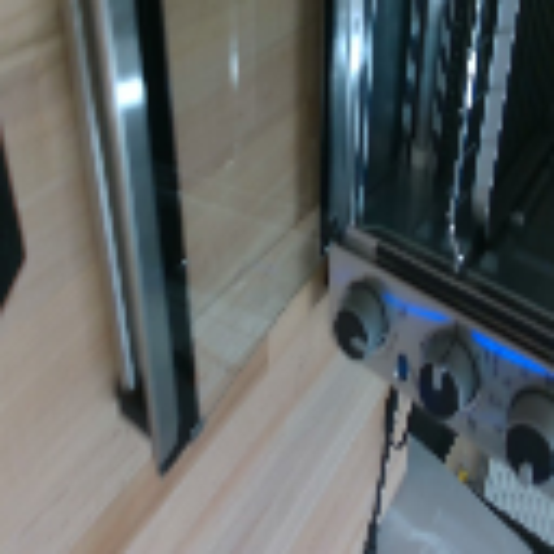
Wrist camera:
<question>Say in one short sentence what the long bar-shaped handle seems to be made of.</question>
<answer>The handle seems to be made of shiny metal.</answer>
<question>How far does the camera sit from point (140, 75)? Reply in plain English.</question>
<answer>Point (140, 75) has a depth from the camera of 21cm.</answer>
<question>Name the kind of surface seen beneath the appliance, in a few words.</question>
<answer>light wood-grain surface</answer>
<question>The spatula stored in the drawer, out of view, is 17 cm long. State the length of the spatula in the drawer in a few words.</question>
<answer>17 cm</answer>
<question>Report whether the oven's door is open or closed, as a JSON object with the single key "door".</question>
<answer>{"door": "open"}</answer>
